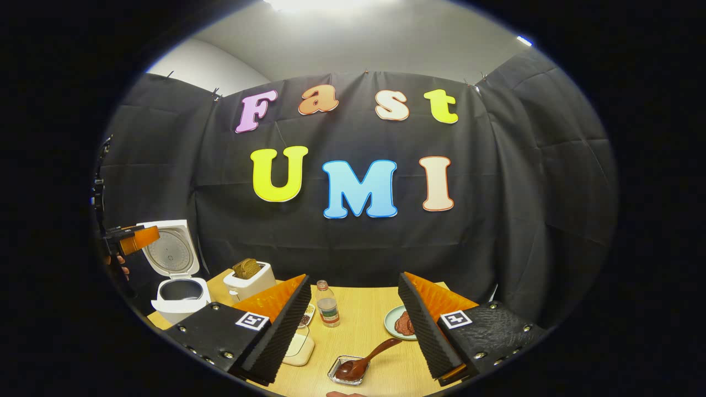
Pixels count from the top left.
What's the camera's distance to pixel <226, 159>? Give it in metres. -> 0.807 metres
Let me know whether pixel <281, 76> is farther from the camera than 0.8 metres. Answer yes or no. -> yes
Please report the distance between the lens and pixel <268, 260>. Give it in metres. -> 0.819 metres
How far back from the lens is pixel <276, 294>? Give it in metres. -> 0.103 metres
